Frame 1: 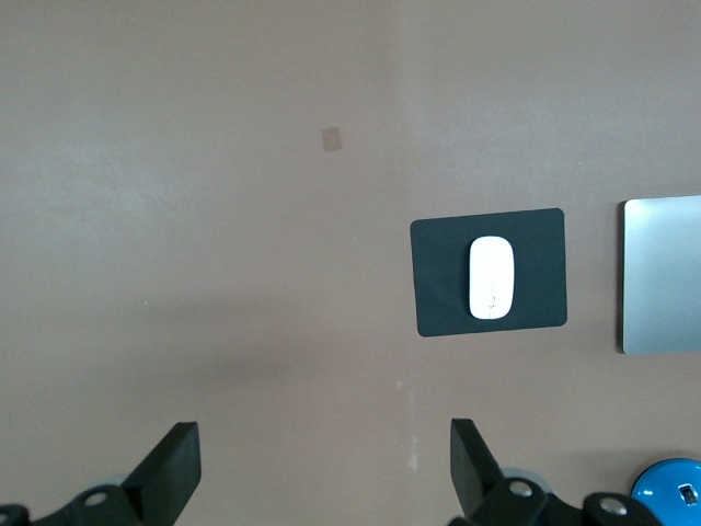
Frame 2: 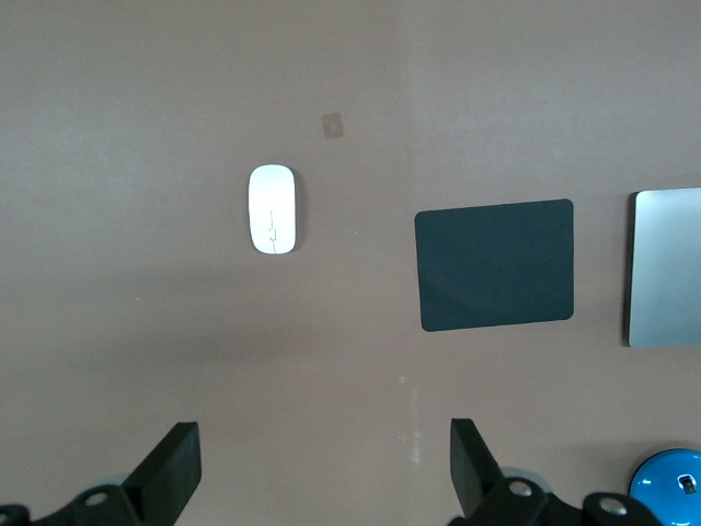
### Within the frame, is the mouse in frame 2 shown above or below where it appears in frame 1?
above

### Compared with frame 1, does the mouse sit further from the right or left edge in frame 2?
right

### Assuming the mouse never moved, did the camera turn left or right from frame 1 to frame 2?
right

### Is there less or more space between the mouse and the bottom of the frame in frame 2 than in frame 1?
more

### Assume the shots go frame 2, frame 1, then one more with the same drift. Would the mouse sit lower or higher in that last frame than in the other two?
lower

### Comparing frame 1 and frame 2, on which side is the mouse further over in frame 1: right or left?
right

